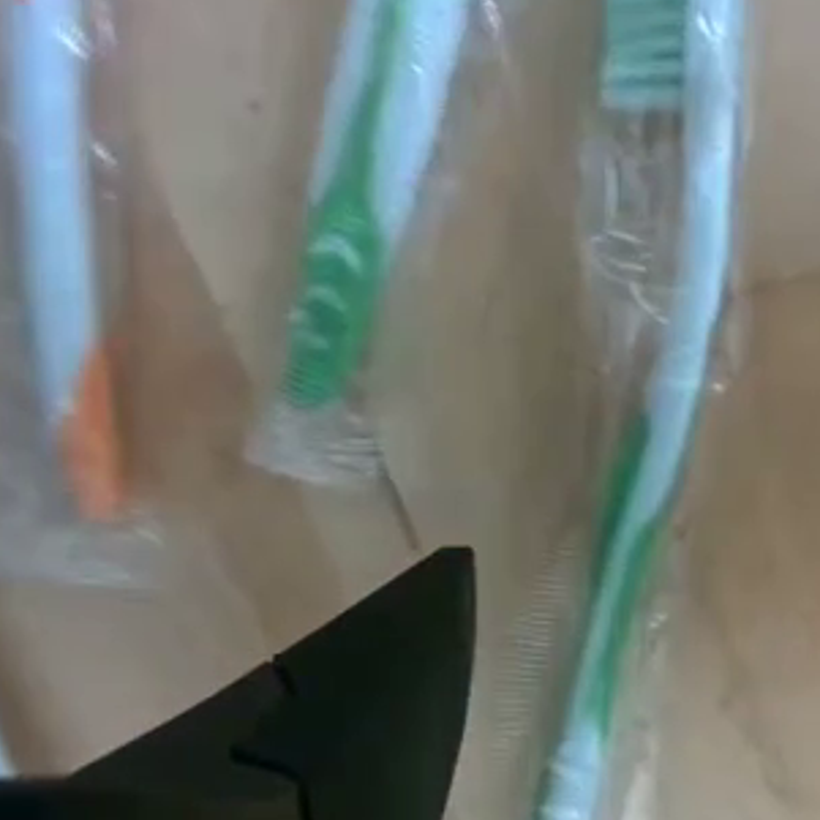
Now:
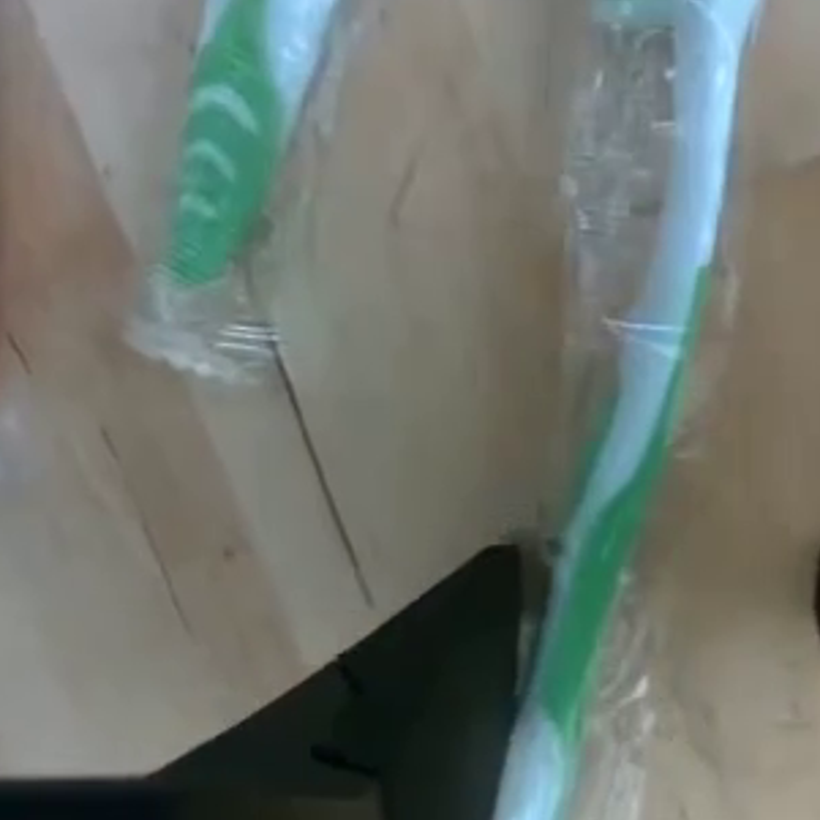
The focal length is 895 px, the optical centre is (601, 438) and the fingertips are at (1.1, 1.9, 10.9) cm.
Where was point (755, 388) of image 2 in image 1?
[803, 460]
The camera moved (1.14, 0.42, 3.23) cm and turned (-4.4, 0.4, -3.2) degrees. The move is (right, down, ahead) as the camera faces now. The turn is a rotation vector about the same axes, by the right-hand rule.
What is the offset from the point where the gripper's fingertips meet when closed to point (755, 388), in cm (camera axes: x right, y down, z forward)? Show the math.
Same point in image 1: (803, 460)
Lens distortion: small
Corrected for the turn = (803, 460) rotated by (4.4, -0.4, 3.2) degrees = (797, 402)
Shift in x = 797 - 755 = 42 px
Pixels from centre = 797 - 601 = 196 px
Depth = (focal length · move right - pixels from centre · move ahead) / shift = (895 · 1.14 - 196 · 3.23) / 42 = (1020.3 - 633.08) / 42 = 387.22 / 42 = 9.2 cm
Right of the camera = (x - centre x) · depth / focal length = (755 - 601) · 9.2 / 895 = 1.6 cm
Down from the camera = (y - centre y) · depth / focal length = (388 - 438) · 9.2 / 895 = -0.5 cm
From the fingertips = (right, down, depth) - fingertips = (1.6, -0.5, 9.2) - (1.1, 1.9, 10.9) = (0.5, -2.4, -1.7) cm
Between the fingers? no
